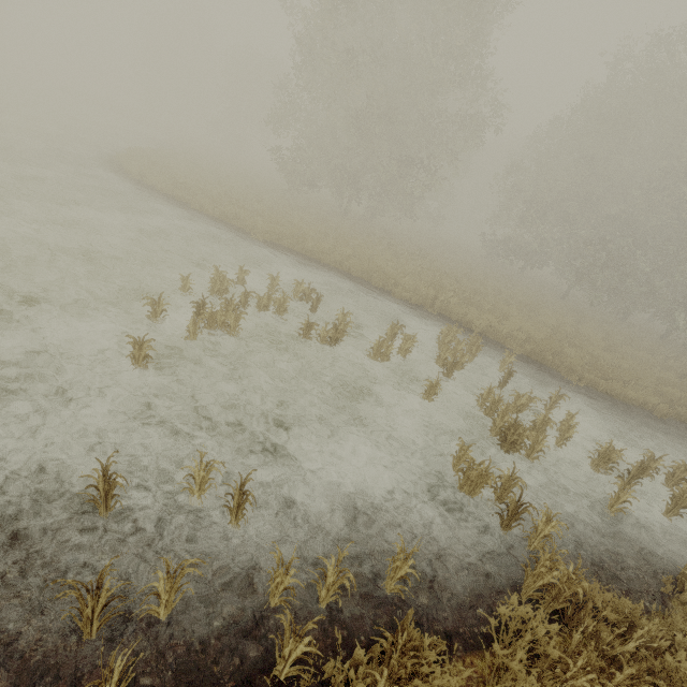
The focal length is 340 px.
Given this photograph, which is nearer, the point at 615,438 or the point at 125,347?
the point at 125,347

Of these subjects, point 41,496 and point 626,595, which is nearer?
point 41,496

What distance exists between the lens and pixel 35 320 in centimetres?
608

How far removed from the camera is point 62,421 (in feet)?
14.6

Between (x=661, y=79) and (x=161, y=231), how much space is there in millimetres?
26768

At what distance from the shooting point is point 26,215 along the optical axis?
31.9 ft

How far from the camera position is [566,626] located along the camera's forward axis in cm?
400

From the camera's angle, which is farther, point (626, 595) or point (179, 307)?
point (179, 307)

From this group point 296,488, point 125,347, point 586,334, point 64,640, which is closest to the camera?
point 64,640

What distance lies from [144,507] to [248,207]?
17.4 metres

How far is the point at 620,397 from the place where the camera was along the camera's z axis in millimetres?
11781

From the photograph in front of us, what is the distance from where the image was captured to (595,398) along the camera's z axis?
1107 centimetres

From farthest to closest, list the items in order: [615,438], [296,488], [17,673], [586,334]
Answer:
[586,334] > [615,438] > [296,488] > [17,673]

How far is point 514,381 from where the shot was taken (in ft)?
33.8

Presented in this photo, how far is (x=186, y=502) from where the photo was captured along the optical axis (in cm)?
396

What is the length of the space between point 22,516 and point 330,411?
166 inches

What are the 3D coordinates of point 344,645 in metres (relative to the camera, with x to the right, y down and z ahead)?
(0.00, 2.78, 3.16)

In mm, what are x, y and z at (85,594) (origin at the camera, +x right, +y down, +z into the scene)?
(-2212, 2148, 2943)

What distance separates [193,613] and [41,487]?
213 cm

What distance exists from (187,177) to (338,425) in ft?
65.4

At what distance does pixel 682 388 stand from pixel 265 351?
655 inches

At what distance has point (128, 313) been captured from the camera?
23.5ft
